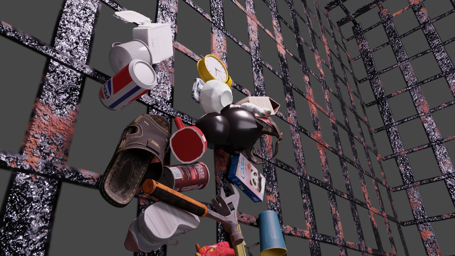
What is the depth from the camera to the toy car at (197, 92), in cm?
101.2
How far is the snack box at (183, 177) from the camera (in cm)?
79.3
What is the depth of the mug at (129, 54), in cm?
80.1
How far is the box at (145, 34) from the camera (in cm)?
88.1
